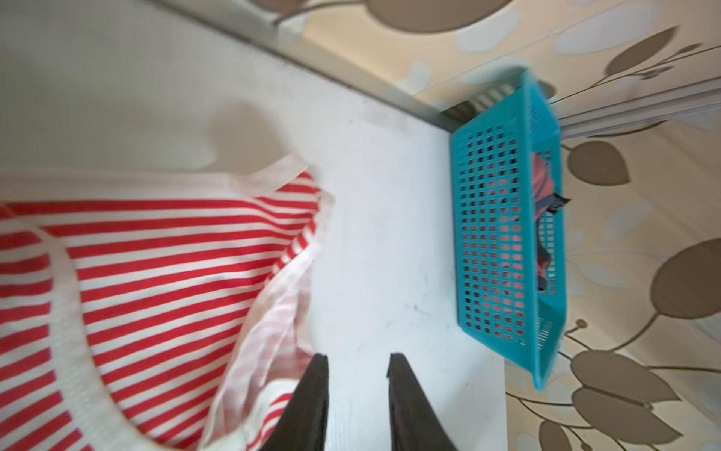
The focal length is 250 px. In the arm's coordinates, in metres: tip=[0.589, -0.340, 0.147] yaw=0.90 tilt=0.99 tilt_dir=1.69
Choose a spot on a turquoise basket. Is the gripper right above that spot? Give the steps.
Turquoise basket: pixel (496, 234)
Where the gripper would land: (244, 330)
Offset right in the image ≈ 0.267 m
Offset up in the image ≈ 0.074 m
Image right, in the arm's axes = (cos(yaw), sin(yaw)) = (cos(0.90), sin(0.90)) = (0.622, 0.783)
Image up, in the arm's axes = (-sin(yaw), cos(yaw)) = (-0.783, 0.622)
Move = offset right × image right + offset up × image up = 0.267 × (0.622, 0.783) + 0.074 × (-0.783, 0.622) = (0.108, 0.255) m
New position = tip + move = (0.589, -0.340) + (0.108, 0.255) = (0.697, -0.085) m
Length of the move = √(0.108² + 0.255²) = 0.277 m
Lined up (within 0.02 m)? 0.277 ≥ 0.02, so no
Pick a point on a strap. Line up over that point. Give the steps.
Strap: pixel (273, 313)
Where the gripper would land: (244, 330)
Offset right in the image ≈ 0.019 m
Offset up in the image ≈ 0.009 m
Image right, in the arm's axes = (cos(yaw), sin(yaw)) = (cos(0.90), sin(0.90)) = (0.622, 0.783)
Image up, in the arm's axes = (-sin(yaw), cos(yaw)) = (-0.783, 0.622)
Move = offset right × image right + offset up × image up = 0.019 × (0.622, 0.783) + 0.009 × (-0.783, 0.622) = (0.005, 0.020) m
New position = tip + move = (0.589, -0.340) + (0.005, 0.020) = (0.594, -0.320) m
Length of the move = √(0.005² + 0.020²) = 0.021 m
Lined up before moving (within 0.02 m)? 0.021 ≥ 0.02, so no
